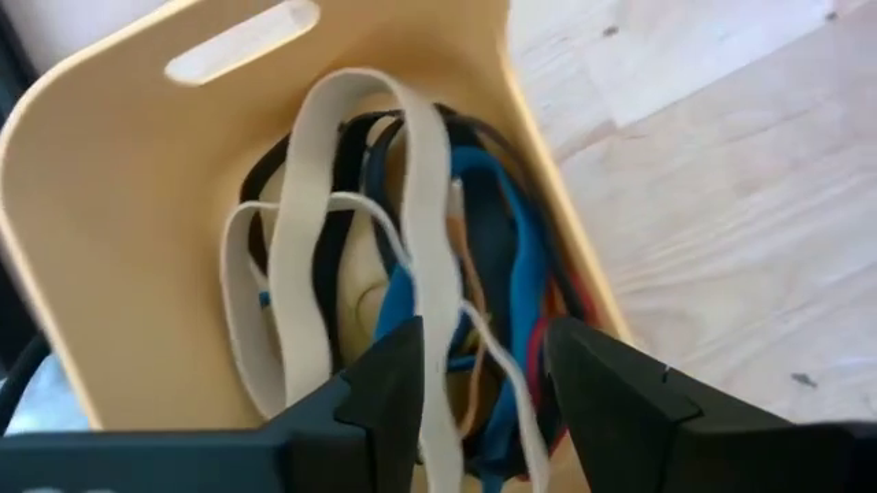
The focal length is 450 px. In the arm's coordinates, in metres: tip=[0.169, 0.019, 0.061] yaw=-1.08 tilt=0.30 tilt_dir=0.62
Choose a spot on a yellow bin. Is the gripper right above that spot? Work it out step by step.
Yellow bin: pixel (132, 145)
Spot straight below the gripper: (476, 299)
Offset right in the image: about -0.109 m
Offset up in the image: about 0.051 m
Image right, in the arm's axes = (cos(yaw), sin(yaw)) = (cos(-1.08), sin(-1.08)) = (0.471, -0.882)
Image up, in the arm's axes = (-sin(yaw), cos(yaw)) = (0.882, 0.471)
Move = offset right * image right + offset up * image up = -0.109 * (0.471, -0.882) + 0.051 * (0.882, 0.471) = (-0.006, 0.120) m
New position = tip + move = (0.169, 0.019) + (-0.006, 0.120) = (0.163, 0.139) m
Distance to move = sqrt((-0.006)^2 + 0.120^2) = 0.120 m
Lined up (within 0.02 m)? 0.120 >= 0.02, so no
